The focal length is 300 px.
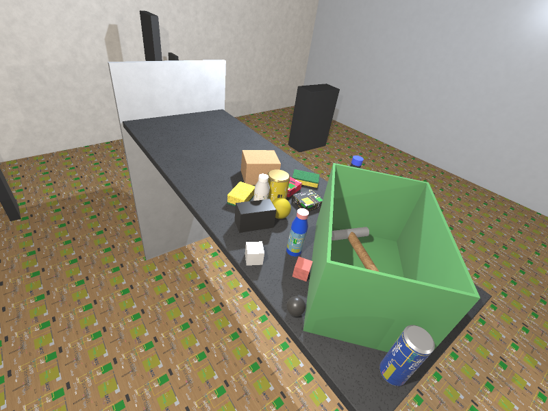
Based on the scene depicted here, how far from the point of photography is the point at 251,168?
1.034 m

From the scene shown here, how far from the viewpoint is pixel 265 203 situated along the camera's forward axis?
2.896 ft

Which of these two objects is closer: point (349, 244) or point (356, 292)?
point (356, 292)

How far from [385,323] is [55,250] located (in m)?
2.073

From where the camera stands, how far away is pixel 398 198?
32.91 inches

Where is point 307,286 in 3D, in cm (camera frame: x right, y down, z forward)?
(8.5, 20.4, 74.4)

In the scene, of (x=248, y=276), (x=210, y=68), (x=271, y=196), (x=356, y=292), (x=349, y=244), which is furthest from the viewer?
(x=210, y=68)

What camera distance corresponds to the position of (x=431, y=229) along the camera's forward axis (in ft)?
2.332

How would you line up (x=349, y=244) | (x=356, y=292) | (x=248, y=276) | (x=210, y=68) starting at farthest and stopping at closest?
(x=210, y=68) → (x=349, y=244) → (x=248, y=276) → (x=356, y=292)

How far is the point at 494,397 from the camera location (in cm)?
150.2

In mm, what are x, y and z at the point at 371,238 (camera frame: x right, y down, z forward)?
(303, 101, 922)

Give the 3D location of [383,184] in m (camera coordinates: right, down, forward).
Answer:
(0.302, -0.058, 0.821)

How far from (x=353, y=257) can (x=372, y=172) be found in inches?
9.54

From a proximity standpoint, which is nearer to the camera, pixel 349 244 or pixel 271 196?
pixel 349 244

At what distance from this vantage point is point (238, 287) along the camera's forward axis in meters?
1.838

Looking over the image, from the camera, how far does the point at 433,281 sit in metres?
0.647

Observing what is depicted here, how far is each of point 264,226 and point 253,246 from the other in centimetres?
12.5

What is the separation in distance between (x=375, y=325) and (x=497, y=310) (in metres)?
1.920

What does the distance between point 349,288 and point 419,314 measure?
139mm

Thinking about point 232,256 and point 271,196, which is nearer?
point 232,256

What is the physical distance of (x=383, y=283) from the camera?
0.518 m

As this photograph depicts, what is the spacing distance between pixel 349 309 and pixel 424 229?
0.321m

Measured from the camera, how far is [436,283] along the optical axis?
0.631 m
